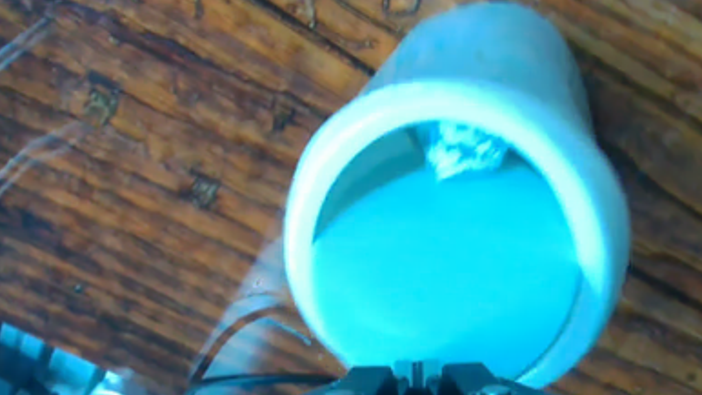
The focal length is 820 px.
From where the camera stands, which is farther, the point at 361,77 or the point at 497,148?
the point at 361,77

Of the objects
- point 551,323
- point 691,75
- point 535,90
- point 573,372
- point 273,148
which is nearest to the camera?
point 551,323

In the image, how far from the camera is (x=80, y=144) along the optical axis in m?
0.507

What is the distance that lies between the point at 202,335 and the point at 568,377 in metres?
0.242

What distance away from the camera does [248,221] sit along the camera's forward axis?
20.03 inches

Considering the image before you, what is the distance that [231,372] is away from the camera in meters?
0.583

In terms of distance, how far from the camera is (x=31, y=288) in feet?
1.913

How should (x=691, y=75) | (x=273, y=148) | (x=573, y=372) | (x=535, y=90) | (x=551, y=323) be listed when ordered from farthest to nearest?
(x=573, y=372), (x=273, y=148), (x=691, y=75), (x=535, y=90), (x=551, y=323)

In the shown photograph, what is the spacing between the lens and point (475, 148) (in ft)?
0.961

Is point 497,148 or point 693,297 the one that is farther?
point 693,297

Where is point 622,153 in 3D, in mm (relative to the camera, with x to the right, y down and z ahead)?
(144, -23, 424)

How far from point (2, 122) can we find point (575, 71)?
1.111ft

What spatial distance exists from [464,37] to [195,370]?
34.5cm

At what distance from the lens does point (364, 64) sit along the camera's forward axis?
0.433m

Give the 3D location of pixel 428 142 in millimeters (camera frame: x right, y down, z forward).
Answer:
(29, -20, 305)

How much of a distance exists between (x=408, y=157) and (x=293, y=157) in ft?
0.588

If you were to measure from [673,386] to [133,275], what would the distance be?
349mm

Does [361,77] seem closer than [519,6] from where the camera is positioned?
No

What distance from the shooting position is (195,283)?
0.546m

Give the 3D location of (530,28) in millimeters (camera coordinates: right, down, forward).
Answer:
(82, -78, 368)

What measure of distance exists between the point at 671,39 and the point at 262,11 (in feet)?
0.684

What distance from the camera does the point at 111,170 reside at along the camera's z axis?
0.513 metres

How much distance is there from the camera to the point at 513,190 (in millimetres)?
290
